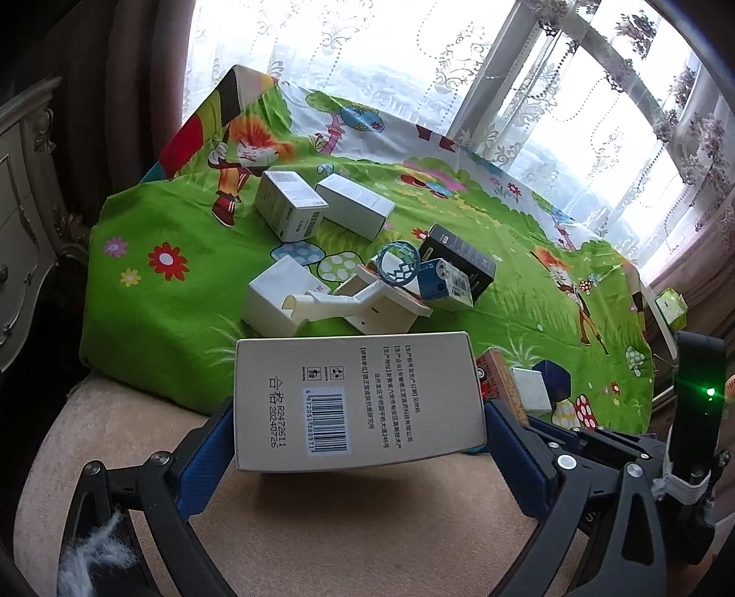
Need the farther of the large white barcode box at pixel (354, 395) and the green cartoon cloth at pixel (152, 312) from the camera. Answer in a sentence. Of the pair the large white barcode box at pixel (354, 395) and the green cartoon cloth at pixel (152, 312), the one farther out is the green cartoon cloth.
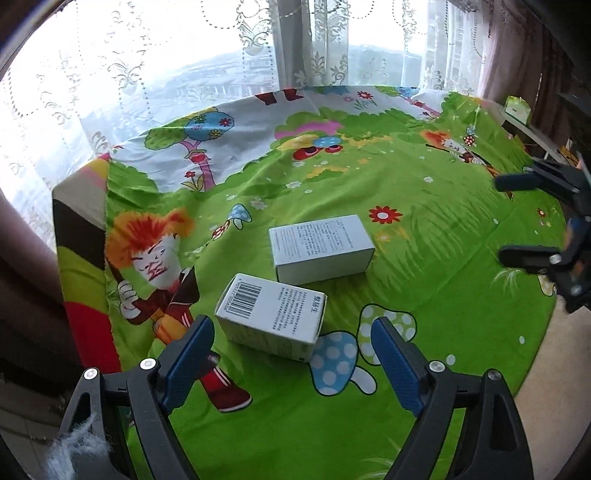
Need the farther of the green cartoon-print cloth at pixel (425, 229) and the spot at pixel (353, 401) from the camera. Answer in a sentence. Of the pair the green cartoon-print cloth at pixel (425, 229) and the spot at pixel (353, 401), the one farther out is the green cartoon-print cloth at pixel (425, 229).
